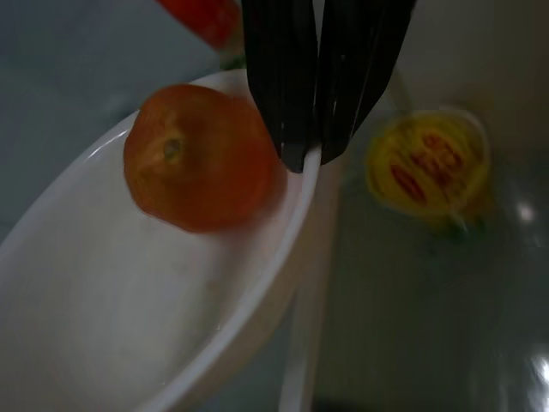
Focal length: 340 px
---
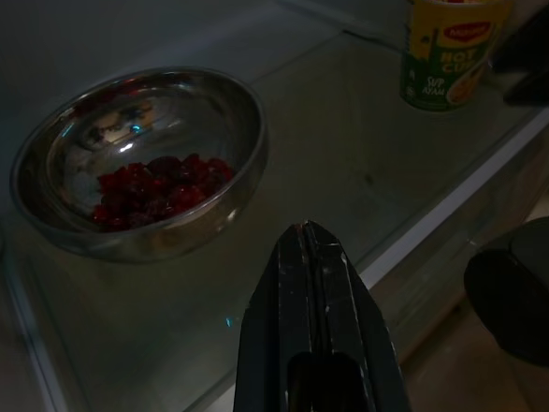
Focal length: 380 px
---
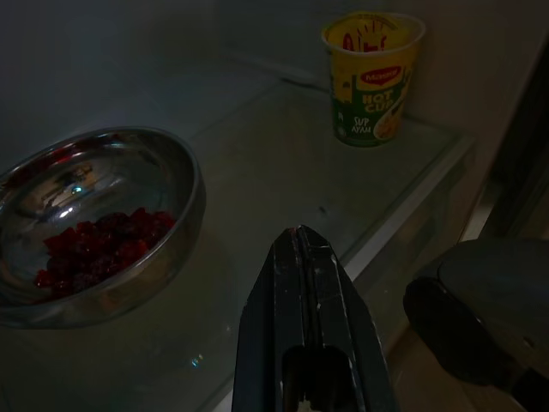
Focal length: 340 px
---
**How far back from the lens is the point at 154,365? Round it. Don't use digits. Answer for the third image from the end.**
Fourteen centimetres

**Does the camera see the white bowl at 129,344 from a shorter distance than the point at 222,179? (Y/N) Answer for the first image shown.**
N

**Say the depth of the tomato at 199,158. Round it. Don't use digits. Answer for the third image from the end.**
Twelve centimetres

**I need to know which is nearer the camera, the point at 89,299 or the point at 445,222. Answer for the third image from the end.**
The point at 89,299

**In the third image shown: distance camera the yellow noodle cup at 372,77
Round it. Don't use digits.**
Twenty-nine centimetres

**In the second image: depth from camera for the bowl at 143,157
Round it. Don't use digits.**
Thirty-one centimetres

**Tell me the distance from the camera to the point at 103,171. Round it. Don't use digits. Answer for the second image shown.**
Twenty-nine centimetres

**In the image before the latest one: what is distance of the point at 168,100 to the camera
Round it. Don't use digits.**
Thirty centimetres

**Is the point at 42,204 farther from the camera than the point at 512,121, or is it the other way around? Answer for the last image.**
The point at 512,121

